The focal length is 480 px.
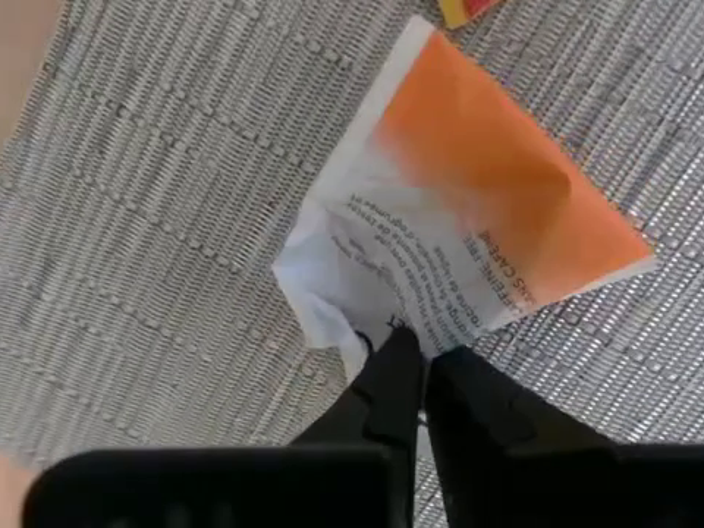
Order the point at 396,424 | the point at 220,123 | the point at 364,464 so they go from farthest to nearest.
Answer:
the point at 220,123
the point at 396,424
the point at 364,464

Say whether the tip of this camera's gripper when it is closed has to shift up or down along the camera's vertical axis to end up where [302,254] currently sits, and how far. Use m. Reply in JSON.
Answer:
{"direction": "up", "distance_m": 0.021}

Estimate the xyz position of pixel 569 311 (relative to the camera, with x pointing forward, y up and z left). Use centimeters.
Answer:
(10.4, -1.1, -4.9)

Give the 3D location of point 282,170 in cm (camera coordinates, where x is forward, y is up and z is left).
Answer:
(11.2, 2.2, 1.6)

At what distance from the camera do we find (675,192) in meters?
0.10

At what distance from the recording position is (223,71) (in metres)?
0.11

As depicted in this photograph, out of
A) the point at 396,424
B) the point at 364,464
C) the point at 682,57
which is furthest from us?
the point at 682,57

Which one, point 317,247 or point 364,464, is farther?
point 317,247

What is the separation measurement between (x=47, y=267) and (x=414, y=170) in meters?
0.10

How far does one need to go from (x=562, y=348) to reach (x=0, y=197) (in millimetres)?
145

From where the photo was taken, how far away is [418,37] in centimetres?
9.8

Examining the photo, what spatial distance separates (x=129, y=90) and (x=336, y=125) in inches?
2.02

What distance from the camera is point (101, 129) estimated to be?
0.12m

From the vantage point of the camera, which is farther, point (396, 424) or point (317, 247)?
point (317, 247)

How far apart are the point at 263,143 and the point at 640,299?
9.1 centimetres

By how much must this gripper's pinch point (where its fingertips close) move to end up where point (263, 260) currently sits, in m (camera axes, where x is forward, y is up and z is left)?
(0.008, 0.020, 0.038)

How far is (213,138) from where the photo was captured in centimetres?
11.4

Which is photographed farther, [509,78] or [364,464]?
[509,78]

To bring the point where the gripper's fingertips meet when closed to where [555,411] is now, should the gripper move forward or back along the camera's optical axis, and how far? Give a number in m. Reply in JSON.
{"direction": "back", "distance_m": 0.043}

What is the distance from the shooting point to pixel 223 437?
0.416 feet

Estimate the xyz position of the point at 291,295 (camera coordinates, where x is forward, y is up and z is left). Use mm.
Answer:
(115, -8, 14)

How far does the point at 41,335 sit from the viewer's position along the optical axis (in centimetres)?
13.2

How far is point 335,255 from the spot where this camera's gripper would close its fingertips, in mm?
30

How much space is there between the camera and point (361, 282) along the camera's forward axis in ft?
0.36

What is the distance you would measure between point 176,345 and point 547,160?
9.8cm

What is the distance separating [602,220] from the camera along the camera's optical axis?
0.293ft

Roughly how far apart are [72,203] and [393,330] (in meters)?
0.09
